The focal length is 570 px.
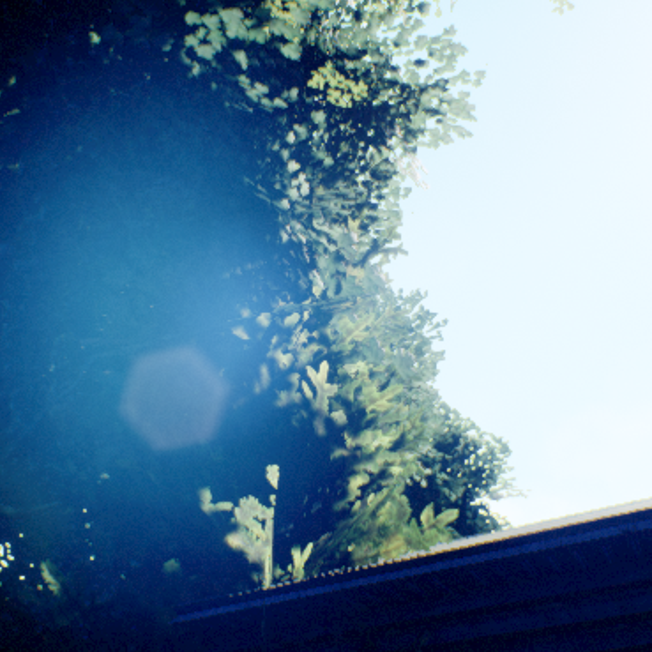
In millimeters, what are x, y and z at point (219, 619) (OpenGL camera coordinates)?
(-1093, -2974, -5825)

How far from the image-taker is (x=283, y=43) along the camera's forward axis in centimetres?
1015

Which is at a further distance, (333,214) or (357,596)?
(333,214)

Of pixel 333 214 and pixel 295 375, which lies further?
pixel 333 214

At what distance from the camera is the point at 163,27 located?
823cm

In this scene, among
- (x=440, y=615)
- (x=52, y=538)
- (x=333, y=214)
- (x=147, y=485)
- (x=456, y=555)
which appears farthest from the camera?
(x=52, y=538)

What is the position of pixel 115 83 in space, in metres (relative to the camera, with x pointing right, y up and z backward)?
(-3.24, 3.72, -8.53)

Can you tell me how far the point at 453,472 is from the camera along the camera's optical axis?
2461 cm

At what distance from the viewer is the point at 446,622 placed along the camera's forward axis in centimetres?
582

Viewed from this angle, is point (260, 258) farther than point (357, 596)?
Yes

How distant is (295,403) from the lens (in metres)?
7.95

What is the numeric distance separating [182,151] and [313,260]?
266 cm

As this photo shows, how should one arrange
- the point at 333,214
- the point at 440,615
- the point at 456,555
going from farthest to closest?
the point at 333,214 > the point at 440,615 > the point at 456,555

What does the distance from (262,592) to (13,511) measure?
419 cm

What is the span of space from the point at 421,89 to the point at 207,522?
33.0 feet

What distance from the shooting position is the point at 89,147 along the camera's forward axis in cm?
861

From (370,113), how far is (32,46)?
23.4 ft

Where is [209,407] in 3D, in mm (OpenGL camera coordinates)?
(-1782, -1211, -8563)

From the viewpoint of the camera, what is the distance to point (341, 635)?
623 centimetres

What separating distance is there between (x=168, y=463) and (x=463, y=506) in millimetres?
15857

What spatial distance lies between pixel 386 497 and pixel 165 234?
5.47 metres

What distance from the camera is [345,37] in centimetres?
1765

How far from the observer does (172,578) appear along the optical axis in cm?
571
